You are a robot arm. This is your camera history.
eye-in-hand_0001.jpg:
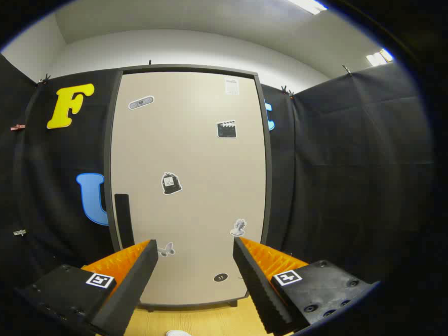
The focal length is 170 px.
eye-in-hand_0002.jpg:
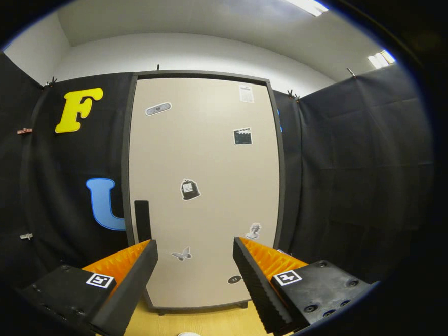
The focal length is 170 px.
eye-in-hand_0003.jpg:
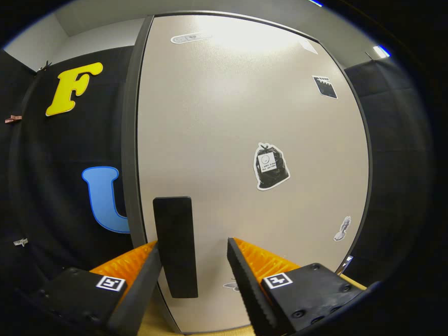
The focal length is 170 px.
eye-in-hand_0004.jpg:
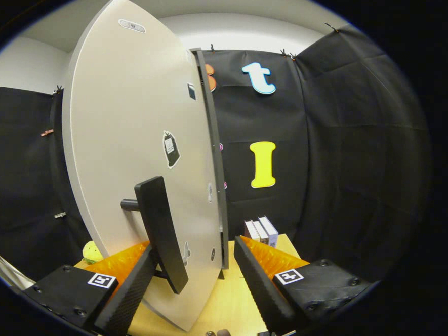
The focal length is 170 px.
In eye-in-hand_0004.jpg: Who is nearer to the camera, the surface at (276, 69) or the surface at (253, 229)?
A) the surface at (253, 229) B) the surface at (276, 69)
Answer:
A
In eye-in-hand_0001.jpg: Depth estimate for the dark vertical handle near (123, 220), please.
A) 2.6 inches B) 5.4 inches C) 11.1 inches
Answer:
C
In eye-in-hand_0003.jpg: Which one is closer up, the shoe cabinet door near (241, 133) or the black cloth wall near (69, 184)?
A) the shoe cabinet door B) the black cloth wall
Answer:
A
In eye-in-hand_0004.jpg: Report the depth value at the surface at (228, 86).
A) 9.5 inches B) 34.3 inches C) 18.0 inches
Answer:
B
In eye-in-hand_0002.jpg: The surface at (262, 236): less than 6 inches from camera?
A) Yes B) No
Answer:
B
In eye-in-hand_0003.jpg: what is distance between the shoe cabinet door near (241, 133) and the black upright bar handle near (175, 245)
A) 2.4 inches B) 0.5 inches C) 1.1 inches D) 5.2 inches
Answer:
D
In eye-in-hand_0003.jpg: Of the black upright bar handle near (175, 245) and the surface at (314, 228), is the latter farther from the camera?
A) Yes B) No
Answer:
A
